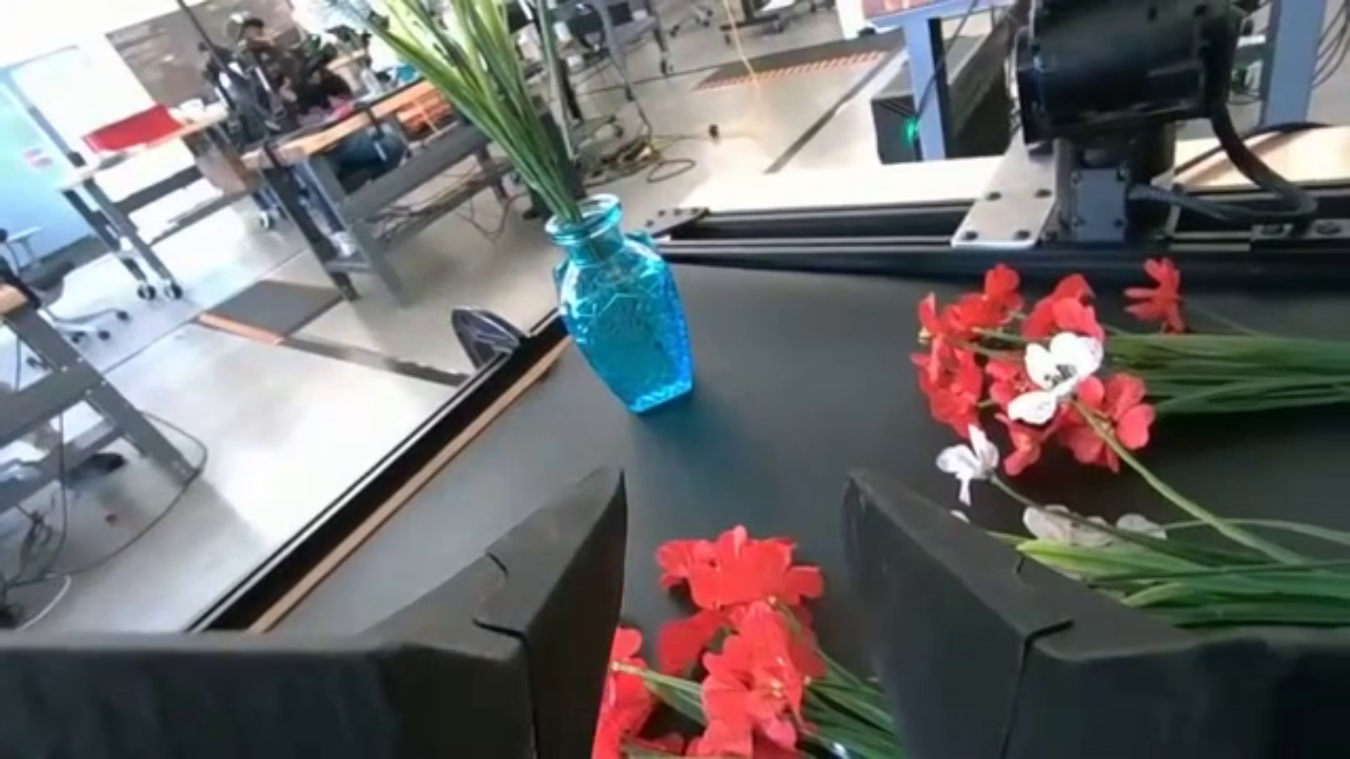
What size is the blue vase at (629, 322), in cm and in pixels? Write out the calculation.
Physical size ≈ 12.0 cm
Edges: (579, 221), (668, 399)
Size in the image = sqrt((668 - 579)^2 + (399 - 221)^2) = 199 px
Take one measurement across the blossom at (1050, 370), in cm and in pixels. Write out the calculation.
Physical size ≈ 3.4 cm
Edges: (1009, 416), (1083, 335)
Size in the image = sqrt((1083 - 1009)^2 + (416 - 335)^2) = 110 px
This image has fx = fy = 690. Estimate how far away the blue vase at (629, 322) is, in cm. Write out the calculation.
Distance = focal length * physical size / size in the image = 690 * 12.0 / 199 = 41.6 cm
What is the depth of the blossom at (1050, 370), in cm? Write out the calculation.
Distance = focal length * physical size / size in the image = 690 * 3.4 / 110 = 21.3 cm
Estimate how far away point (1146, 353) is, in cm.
28.5
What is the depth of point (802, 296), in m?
0.477
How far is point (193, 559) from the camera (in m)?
2.189
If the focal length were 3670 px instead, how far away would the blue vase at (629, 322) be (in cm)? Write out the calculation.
Distance = focal length * physical size / size in the image = 3670 * 12.0 / 199 = 221.3 cm
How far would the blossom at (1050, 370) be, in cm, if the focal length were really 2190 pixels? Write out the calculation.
Distance = focal length * physical size / size in the image = 2190 * 3.4 / 110 = 67.7 cm
